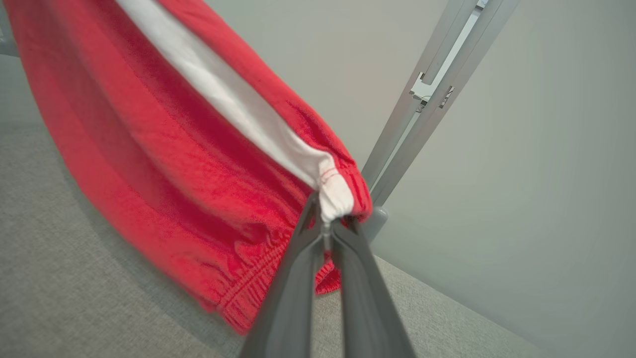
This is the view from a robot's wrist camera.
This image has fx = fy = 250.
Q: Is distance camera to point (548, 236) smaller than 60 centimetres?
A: Yes
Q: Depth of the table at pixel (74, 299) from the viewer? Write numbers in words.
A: Fourteen centimetres
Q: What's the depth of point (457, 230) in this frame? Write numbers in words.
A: Forty-eight centimetres
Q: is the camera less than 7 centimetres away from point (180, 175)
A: No
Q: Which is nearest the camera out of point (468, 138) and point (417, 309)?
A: Point (417, 309)
